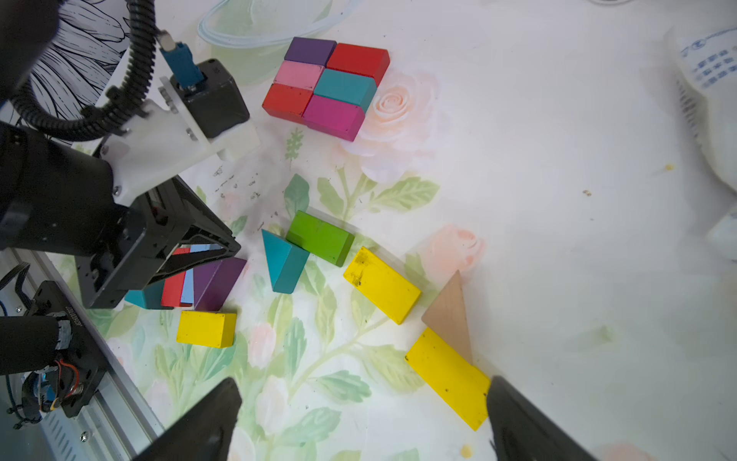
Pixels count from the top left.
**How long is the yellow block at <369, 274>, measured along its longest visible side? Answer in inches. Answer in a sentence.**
The maximum extent of the yellow block at <369, 274> is roughly 2 inches.

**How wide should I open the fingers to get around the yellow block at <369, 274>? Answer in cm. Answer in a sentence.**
The true width of the yellow block at <369, 274> is 3 centimeters.

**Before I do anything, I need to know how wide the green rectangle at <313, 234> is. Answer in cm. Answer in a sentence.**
The width across the green rectangle at <313, 234> works out to 3 centimeters.

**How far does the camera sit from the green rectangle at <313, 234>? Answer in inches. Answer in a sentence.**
The green rectangle at <313, 234> appears at a camera distance of 9 inches.

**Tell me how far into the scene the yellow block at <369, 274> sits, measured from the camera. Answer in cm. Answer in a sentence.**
The z-distance from the camera to the yellow block at <369, 274> is 21 centimeters.

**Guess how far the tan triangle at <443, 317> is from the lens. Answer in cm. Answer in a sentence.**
Looking through the camera, the tan triangle at <443, 317> is about 17 centimeters away.

